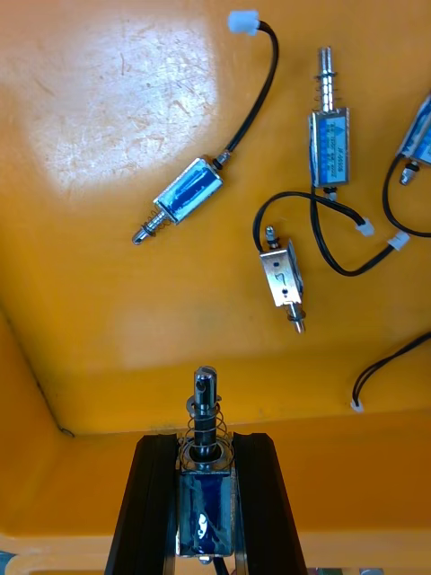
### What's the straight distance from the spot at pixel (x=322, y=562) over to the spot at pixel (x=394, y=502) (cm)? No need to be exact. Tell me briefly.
It comes to 5cm.

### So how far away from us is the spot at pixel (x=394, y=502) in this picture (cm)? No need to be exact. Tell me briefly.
17cm or so.

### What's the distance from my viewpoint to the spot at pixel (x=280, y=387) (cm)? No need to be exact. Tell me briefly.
Looks like 21cm.

